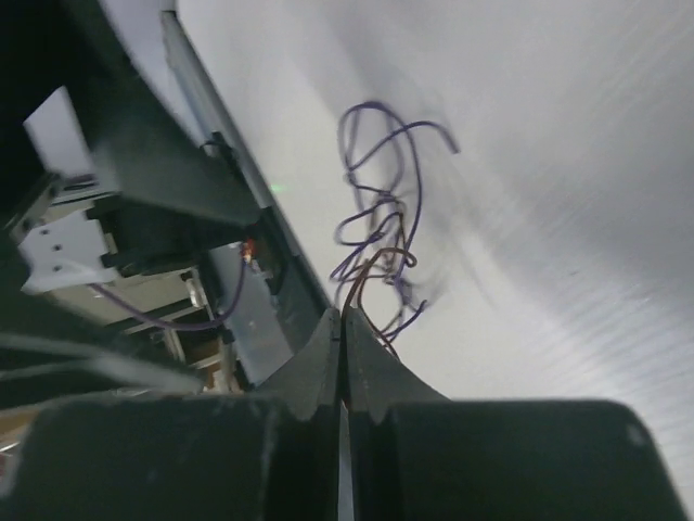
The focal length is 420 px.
For the spot at pixel (45, 127) and the spot at pixel (499, 143), which is farther from the camera? Reply in plain English.
Answer:
The spot at pixel (45, 127) lies farther out.
Is the spot at pixel (370, 403) or is the spot at pixel (4, 364) the farther one from the camera? Reply in plain English.
Answer:
The spot at pixel (4, 364), it's more distant.
Depth reading at the spot at pixel (581, 114)? Reply in plain English.
Answer:
The camera is 5.2 in from the spot at pixel (581, 114).
